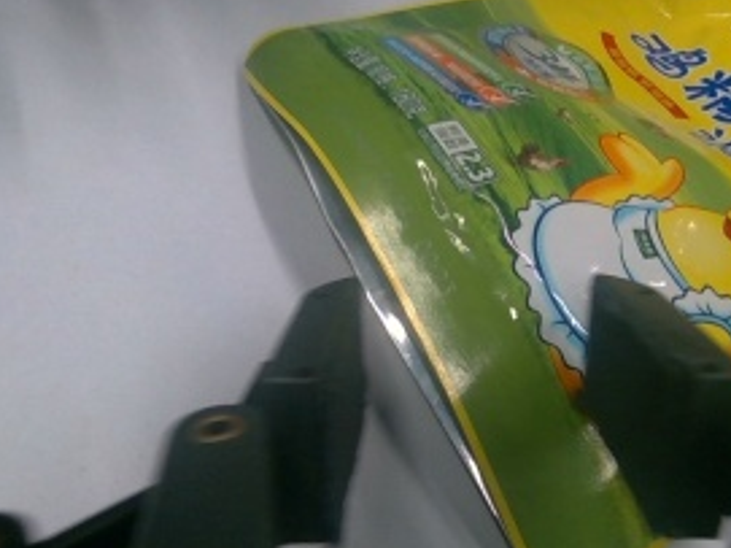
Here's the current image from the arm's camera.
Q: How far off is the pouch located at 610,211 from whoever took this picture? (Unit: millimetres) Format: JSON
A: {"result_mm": 122}
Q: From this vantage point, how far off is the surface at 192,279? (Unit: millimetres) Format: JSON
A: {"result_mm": 124}
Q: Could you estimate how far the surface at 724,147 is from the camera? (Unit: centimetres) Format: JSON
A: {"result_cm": 15.7}
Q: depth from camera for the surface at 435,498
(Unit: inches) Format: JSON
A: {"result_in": 4.2}
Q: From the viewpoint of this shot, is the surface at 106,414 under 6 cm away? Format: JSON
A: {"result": false}
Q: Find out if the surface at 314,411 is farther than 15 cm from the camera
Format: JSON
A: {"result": false}
